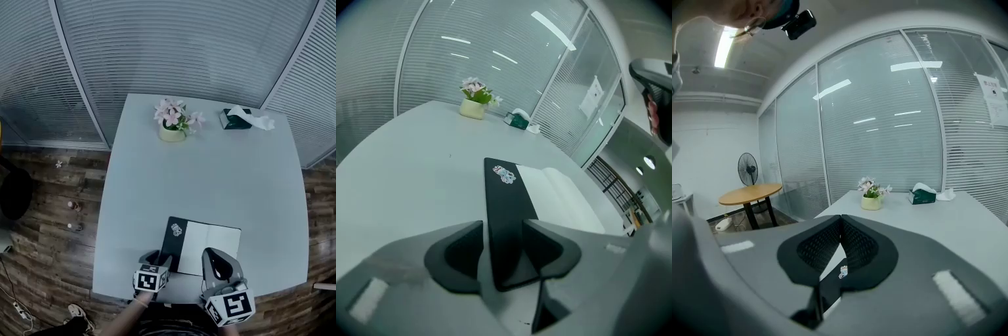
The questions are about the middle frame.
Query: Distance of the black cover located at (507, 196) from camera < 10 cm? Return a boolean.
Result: false
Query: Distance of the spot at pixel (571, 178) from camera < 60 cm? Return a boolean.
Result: true
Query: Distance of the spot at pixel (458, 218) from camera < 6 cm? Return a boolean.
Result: false
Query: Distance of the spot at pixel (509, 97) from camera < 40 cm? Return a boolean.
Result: false
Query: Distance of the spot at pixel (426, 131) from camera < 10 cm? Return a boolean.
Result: false
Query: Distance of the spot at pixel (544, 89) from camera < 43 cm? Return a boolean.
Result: false
